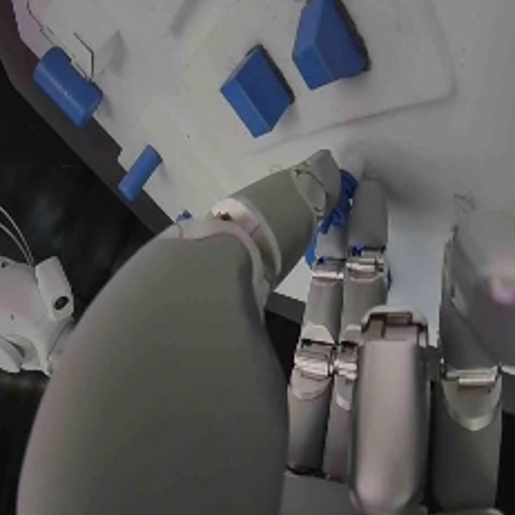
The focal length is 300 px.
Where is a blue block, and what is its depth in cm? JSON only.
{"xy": [259, 94], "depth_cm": 9.8}
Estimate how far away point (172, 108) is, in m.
0.182
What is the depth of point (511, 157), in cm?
7.4
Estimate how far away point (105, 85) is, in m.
0.210
